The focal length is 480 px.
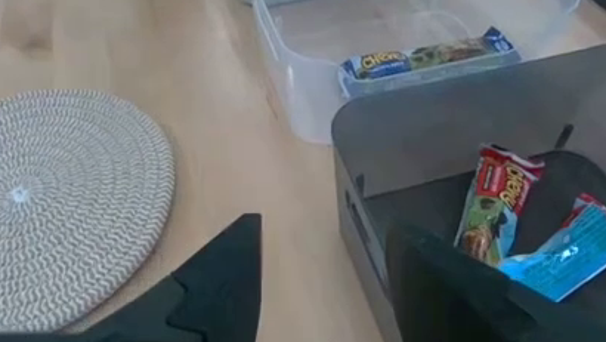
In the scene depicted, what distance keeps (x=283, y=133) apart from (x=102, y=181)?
0.126m

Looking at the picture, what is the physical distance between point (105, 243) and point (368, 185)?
0.162m

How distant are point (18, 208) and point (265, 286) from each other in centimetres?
16.4

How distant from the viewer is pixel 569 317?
0.213 feet

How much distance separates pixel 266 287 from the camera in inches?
10.58

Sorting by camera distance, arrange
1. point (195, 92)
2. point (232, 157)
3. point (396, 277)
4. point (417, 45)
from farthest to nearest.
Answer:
point (417, 45)
point (195, 92)
point (232, 157)
point (396, 277)

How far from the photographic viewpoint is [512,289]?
73 millimetres

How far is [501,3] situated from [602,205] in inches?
7.37

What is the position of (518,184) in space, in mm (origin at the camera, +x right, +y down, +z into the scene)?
(123, 8, 282)

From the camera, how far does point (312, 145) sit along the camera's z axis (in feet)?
1.100

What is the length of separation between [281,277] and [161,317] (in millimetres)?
214

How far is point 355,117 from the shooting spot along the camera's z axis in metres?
0.250

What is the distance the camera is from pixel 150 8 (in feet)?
1.450

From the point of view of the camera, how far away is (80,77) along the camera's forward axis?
14.93 inches

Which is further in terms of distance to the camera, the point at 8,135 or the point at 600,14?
the point at 600,14

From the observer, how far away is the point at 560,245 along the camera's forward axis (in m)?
0.244

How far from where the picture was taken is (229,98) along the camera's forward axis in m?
0.365

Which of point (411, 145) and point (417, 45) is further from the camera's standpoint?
point (417, 45)

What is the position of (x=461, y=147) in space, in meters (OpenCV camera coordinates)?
(0.097, -0.015, 0.299)

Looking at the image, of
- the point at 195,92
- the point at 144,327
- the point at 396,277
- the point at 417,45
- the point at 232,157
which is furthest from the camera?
the point at 417,45

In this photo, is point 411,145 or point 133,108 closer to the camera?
point 411,145

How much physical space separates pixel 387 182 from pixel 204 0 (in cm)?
26.6

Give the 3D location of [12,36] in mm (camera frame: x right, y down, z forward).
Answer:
(-262, -121, 415)
